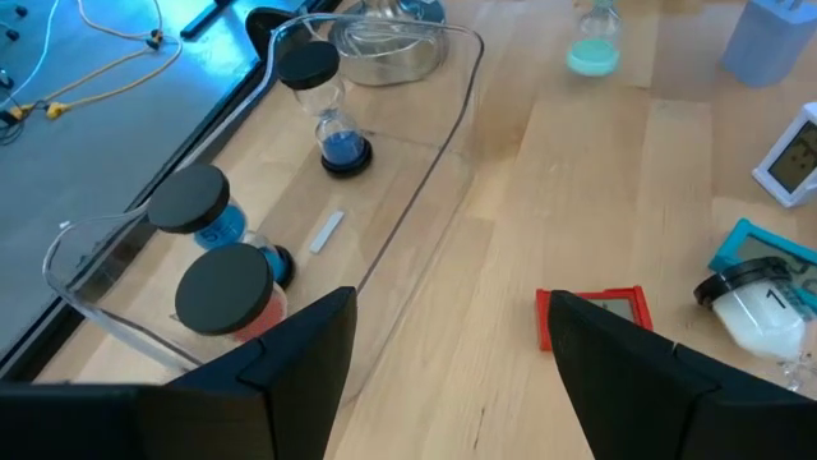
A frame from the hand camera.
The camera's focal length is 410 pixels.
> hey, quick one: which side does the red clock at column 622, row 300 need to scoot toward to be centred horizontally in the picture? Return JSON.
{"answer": "left"}
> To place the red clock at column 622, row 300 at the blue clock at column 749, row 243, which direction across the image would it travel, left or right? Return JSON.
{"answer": "right"}
